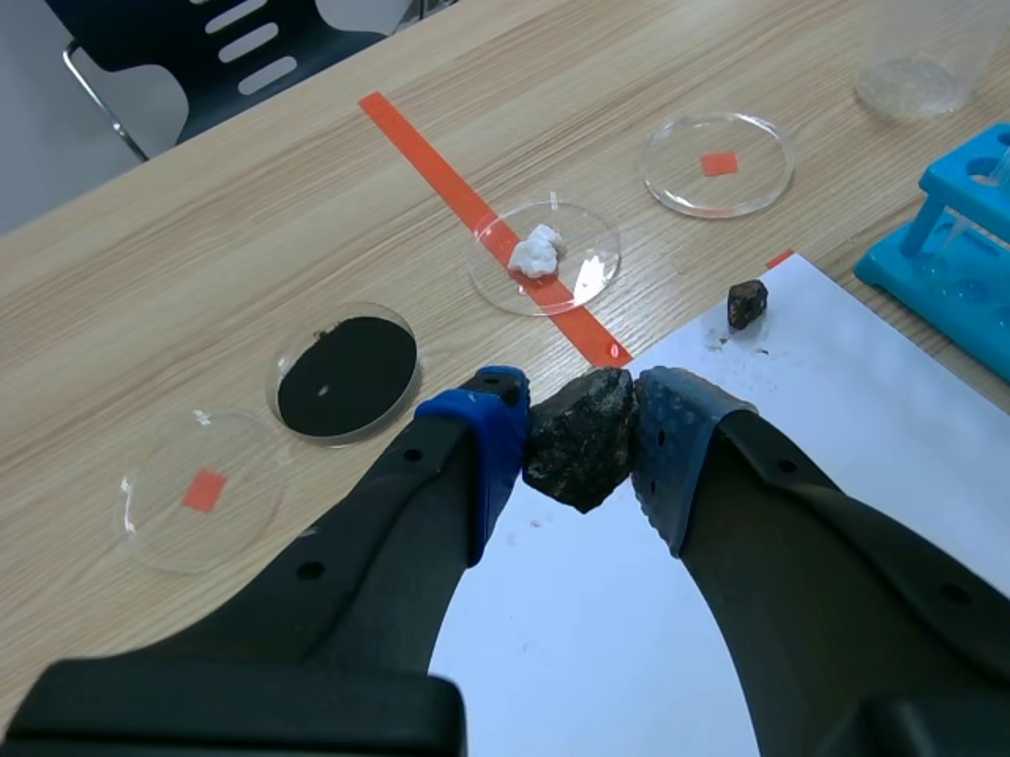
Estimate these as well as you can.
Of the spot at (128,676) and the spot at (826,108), the spot at (128,676) is higher.
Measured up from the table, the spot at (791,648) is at 7.0 inches.
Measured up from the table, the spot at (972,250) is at 0.7 inches.
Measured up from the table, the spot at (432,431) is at 7.2 inches.
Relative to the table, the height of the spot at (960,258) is 0.7 inches.
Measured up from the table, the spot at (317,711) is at 8.9 inches.
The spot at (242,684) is 8.9 inches above the table.
